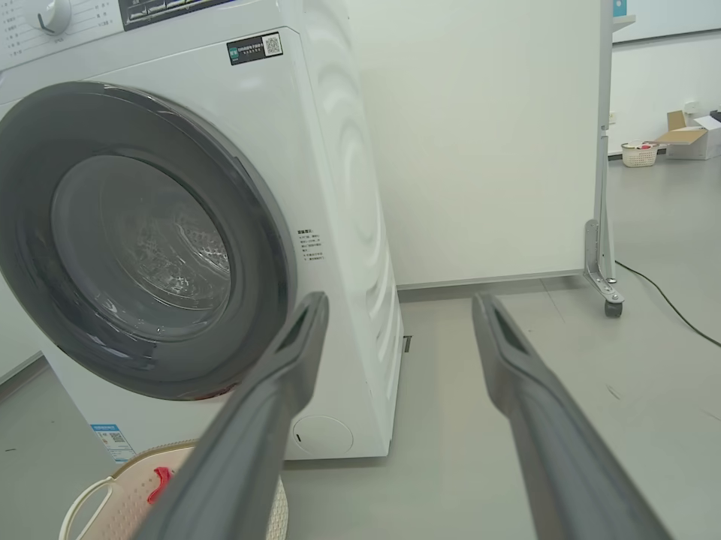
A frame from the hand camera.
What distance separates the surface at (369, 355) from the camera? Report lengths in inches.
24 in
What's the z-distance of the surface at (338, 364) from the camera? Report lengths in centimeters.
58 cm
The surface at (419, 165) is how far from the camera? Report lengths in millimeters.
1016 mm
